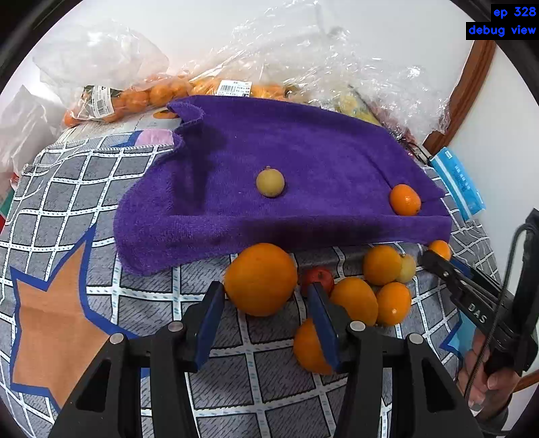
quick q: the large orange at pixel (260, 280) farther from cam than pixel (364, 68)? Nope.
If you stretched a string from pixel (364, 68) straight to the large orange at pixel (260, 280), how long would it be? 40.2 cm.
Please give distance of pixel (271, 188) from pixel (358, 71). 32.1 cm.
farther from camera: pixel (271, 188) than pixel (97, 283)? Yep.
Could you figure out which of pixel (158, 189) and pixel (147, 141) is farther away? Pixel (147, 141).
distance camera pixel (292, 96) 29.5 cm.
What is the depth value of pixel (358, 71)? 26.3 cm.
